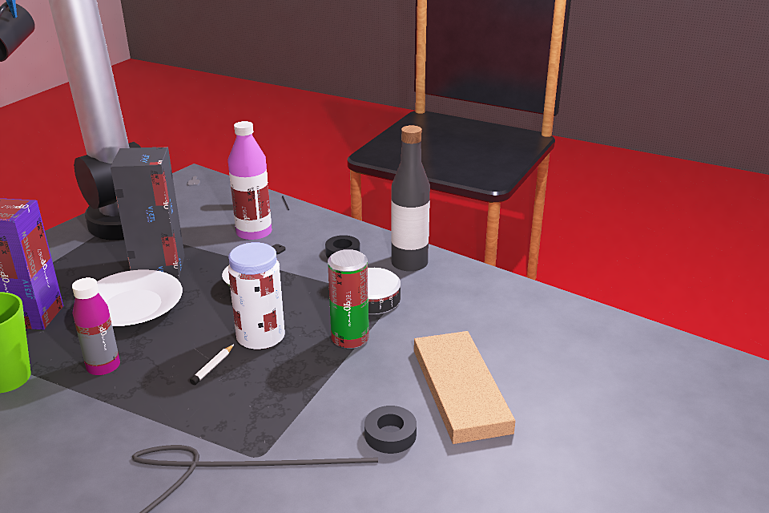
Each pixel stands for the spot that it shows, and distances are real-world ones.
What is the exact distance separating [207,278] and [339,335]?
11.30 inches

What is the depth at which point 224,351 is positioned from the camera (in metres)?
1.096

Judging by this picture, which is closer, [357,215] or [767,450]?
[767,450]

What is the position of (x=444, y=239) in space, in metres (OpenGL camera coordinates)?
(0.197, 0.056, -2.618)

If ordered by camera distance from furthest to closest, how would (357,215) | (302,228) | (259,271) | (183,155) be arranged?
(183,155) > (357,215) > (302,228) > (259,271)

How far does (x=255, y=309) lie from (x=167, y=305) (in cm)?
18.4

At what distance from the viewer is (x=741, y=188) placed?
292.9 cm

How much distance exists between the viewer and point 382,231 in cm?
140.6

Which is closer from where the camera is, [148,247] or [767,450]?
[767,450]

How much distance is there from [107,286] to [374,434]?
529 mm

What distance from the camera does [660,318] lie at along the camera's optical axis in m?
2.230

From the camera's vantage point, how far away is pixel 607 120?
10.600 ft

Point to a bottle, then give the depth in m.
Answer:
[410, 205], 1.230 m

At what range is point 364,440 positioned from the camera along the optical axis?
0.962 metres

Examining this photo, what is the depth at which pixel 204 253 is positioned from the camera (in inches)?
52.80

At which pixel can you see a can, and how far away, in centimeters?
[348,298], 106.7 centimeters

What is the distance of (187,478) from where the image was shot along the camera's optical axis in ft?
2.982

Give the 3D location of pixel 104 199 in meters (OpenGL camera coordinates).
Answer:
(-0.467, 0.094, -1.340)

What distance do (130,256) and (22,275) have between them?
0.579 ft
